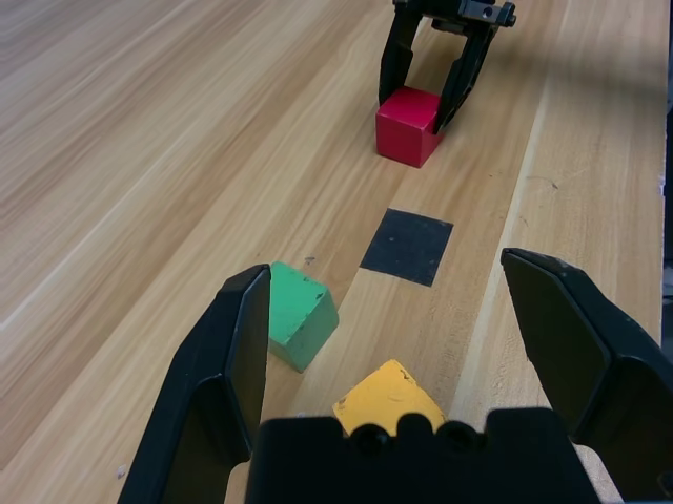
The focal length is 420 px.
Estimate the camera's range to the point at [276, 206]. Answer in a sentence. From the viewpoint of this photo, the point at [276, 206] is 13.0 inches away.
If I'm looking through this camera, how far away is the green block seen at [298, 313]? Answer in a sentence. From where the picture was taken, the green block seen at [298, 313] is about 8.8 inches away.
what is distance of the yellow block seen at [389, 394] to the camera
Answer in a sentence. Along the camera's viewing axis, the yellow block seen at [389, 394] is 7.3 inches out.
